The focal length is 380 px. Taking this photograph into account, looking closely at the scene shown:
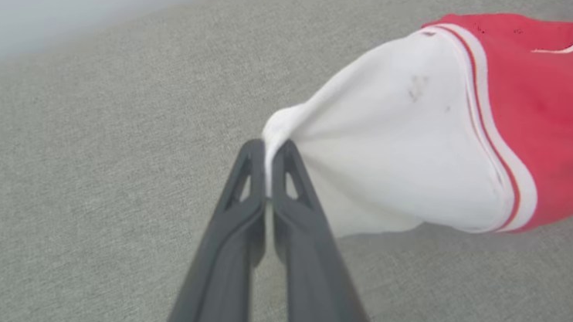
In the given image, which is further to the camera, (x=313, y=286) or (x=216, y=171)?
(x=216, y=171)

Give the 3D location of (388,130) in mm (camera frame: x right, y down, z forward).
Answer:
(37, -11, 138)

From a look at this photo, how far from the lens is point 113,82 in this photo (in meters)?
0.331

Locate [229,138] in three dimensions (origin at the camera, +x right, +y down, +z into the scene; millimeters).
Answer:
(-42, -17, 280)

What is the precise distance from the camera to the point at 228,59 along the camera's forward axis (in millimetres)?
326

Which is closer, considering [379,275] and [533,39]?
[379,275]

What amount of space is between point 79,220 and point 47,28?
386 millimetres

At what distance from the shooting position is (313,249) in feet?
0.238

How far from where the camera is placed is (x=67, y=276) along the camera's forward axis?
24.2cm

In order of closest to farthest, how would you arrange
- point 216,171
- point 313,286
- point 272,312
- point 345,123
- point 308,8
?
point 313,286 → point 345,123 → point 272,312 → point 216,171 → point 308,8

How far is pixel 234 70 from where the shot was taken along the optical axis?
318mm

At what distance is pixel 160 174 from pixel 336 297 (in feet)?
0.751

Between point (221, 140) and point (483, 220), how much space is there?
18.3 cm

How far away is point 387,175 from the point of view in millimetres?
137

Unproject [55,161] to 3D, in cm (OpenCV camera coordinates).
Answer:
(-17.7, 0.0, 28.8)

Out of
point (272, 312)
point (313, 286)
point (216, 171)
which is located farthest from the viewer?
point (216, 171)

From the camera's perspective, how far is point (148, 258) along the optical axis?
0.242 m

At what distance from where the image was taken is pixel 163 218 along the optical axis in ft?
0.835

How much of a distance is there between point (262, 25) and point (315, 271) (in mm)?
318

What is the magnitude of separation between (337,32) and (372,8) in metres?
0.048

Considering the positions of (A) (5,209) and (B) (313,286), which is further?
(A) (5,209)

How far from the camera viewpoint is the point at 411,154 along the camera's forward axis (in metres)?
0.142

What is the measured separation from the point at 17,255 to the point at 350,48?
28.9 cm
